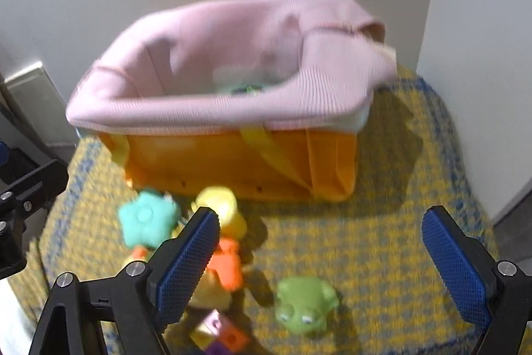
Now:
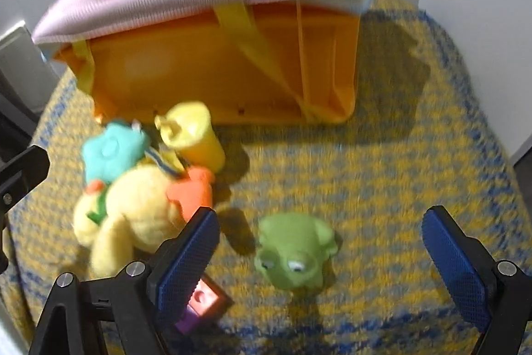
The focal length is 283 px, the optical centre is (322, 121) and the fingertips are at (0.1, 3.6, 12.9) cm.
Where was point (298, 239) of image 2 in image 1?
[308, 296]
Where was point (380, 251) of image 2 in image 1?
[372, 304]
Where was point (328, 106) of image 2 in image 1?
[333, 185]
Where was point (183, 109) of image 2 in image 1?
[212, 192]
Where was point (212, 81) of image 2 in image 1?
[235, 165]
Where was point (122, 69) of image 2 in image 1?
[152, 145]
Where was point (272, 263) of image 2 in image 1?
[288, 316]
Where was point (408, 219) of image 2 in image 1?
[396, 279]
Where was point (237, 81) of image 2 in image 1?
[256, 168]
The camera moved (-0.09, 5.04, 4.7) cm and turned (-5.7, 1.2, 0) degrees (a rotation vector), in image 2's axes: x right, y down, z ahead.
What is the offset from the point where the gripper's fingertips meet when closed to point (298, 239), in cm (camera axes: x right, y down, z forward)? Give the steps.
In image 1: (308, 296)
Lens distortion: too large to triangulate
Depth ≈ 16.2 cm
Right of the camera ≈ -1.4 cm
Down from the camera ≈ 7.2 cm
From the fingertips = (right, down, depth) - fingertips = (-1.4, 7.2, 16.2) - (0.1, 3.6, 12.9) = (-1.5, 3.6, 3.3) cm
Between the fingers? no
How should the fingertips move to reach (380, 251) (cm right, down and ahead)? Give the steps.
In image 1: (372, 304)
Lens distortion: too large to triangulate
Depth ≈ 18.4 cm
Right of the camera ≈ 4.2 cm
Down from the camera ≈ 9.3 cm
From the fingertips = (right, down, depth) - fingertips = (4.2, 9.3, 18.4) - (0.1, 3.6, 12.9) = (4.1, 5.7, 5.5) cm
Between the fingers? no
